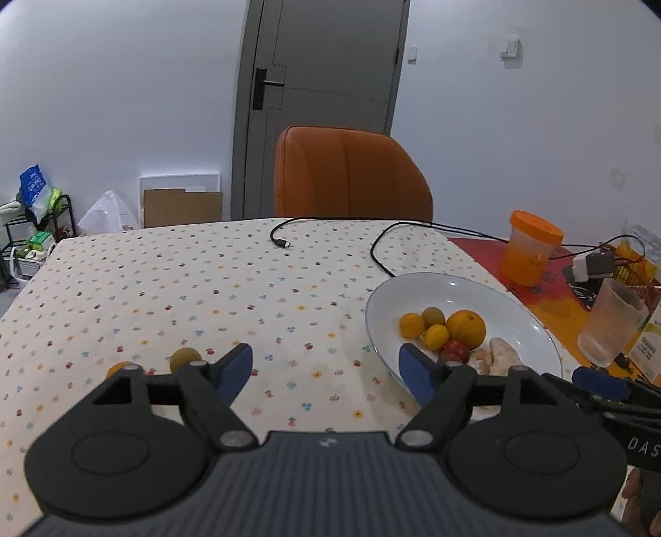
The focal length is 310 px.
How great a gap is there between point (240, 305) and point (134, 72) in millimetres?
1582

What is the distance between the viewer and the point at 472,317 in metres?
0.27

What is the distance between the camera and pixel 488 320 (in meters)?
0.32

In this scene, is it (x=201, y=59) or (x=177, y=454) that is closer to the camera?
(x=177, y=454)

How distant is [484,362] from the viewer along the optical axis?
24.4cm

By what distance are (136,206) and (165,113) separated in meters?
0.54

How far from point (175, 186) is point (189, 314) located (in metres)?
1.44

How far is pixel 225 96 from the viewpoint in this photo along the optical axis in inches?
51.92

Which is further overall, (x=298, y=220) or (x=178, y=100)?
(x=178, y=100)

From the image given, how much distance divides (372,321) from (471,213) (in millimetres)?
1068

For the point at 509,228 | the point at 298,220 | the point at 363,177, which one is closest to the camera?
the point at 298,220

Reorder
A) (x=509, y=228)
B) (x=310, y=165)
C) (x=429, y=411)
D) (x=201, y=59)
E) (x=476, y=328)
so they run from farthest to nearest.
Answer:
(x=201, y=59) → (x=509, y=228) → (x=310, y=165) → (x=476, y=328) → (x=429, y=411)

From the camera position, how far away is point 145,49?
102.5cm

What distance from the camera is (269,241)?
448 millimetres

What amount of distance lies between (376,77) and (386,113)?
229 millimetres

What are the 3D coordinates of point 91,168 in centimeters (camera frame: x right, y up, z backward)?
(-129.0, 58.7, -124.0)

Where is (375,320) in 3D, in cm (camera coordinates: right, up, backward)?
(4.2, -4.0, -26.9)

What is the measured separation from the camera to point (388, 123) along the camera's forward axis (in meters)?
1.63

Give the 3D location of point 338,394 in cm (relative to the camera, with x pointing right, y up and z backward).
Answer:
(0.9, -9.4, -23.1)

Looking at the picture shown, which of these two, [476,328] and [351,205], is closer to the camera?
[476,328]

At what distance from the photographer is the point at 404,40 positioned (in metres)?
1.35

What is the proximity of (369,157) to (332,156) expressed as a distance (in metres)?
0.11

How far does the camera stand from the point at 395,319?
0.30m
